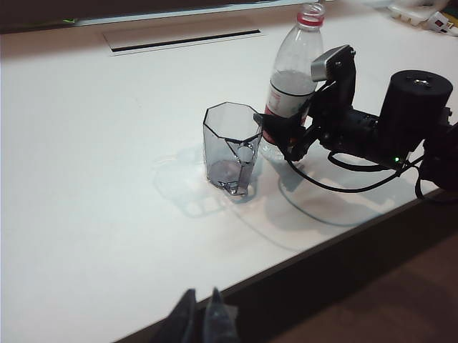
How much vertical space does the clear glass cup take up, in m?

about 0.103 m

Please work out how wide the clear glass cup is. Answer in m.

about 0.072 m

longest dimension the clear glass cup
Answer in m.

about 0.129 m

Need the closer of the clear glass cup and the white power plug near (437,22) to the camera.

the clear glass cup

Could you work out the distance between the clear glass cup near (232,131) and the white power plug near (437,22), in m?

about 0.865 m

